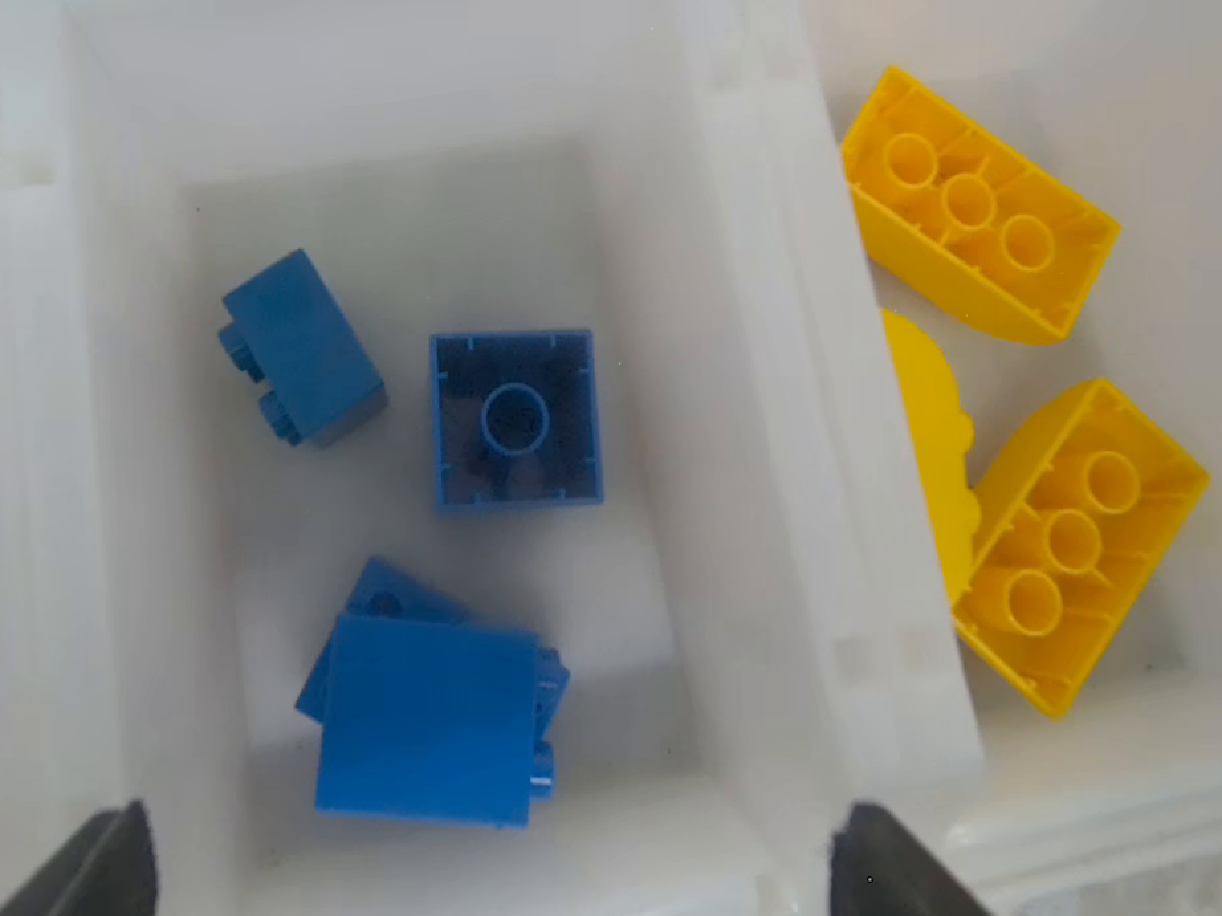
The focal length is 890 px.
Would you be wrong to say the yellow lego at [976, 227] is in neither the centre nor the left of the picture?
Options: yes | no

no

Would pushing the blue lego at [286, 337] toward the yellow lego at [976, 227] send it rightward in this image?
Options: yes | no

yes

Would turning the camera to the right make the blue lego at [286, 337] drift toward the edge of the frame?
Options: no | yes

yes

